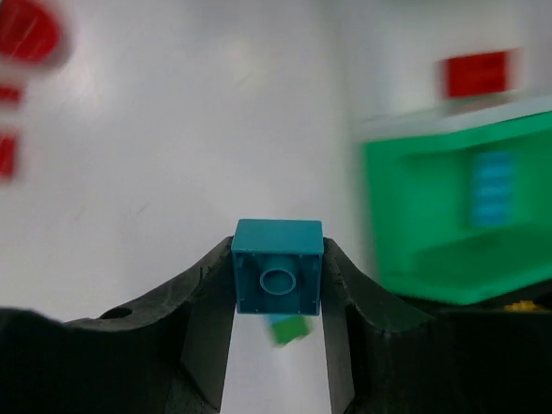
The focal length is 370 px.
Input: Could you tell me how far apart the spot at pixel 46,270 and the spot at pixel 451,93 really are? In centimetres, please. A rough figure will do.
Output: Roughly 34 cm.
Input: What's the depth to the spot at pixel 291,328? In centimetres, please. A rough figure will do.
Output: I'd estimate 28 cm.
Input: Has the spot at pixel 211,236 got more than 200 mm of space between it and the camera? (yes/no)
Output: Yes
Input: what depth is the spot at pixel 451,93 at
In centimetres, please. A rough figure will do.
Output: Close to 29 cm.
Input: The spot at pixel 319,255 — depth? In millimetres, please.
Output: Somewhere near 121 mm.
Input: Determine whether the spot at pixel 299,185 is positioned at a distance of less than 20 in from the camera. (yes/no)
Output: Yes
